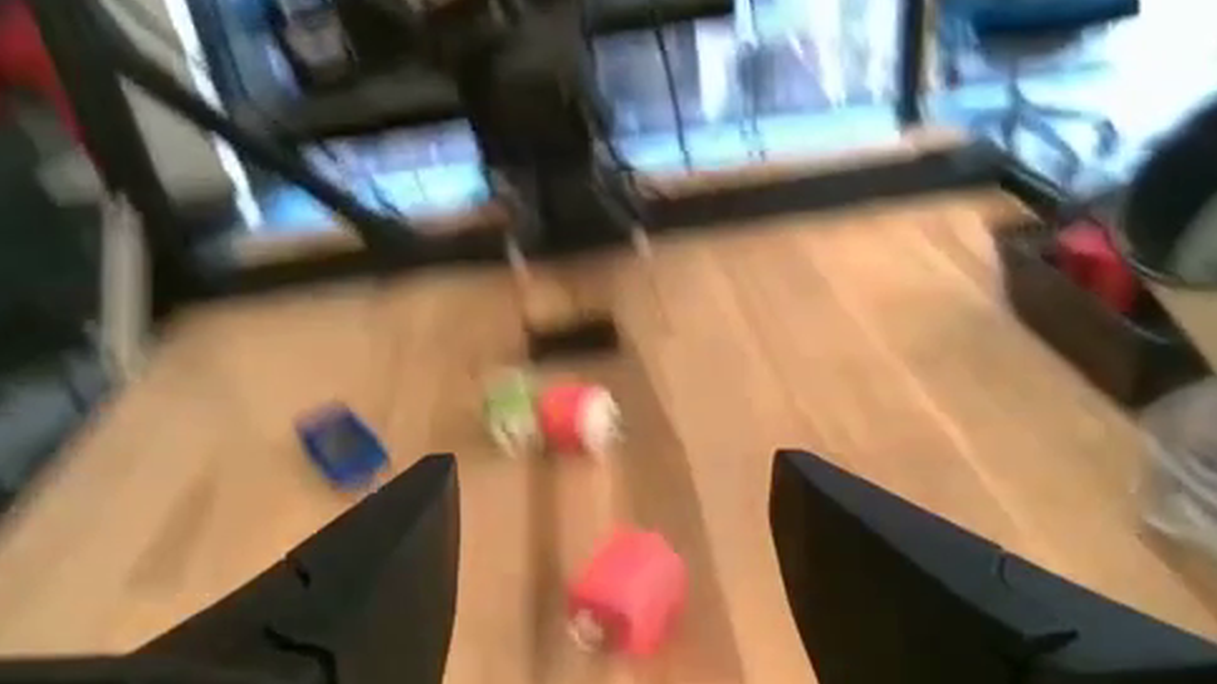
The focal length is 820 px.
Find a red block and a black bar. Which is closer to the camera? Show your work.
Red block: pixel (624, 597), depth ~ 31.7 cm
Black bar: pixel (383, 230), depth ~ 70.0 cm
Compare the depths: 31.7 < 70.0
Closer to the camera: red block
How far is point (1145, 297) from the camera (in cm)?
44.2
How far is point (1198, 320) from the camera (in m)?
0.272
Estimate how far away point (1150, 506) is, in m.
0.352
